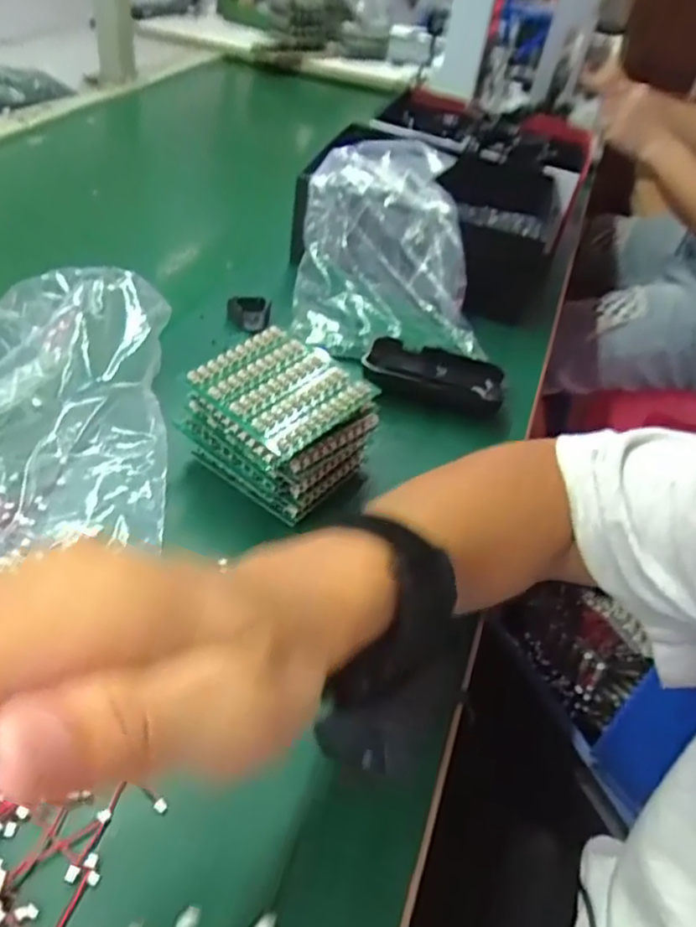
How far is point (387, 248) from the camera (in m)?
0.521
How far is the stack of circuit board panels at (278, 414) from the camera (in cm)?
40.7
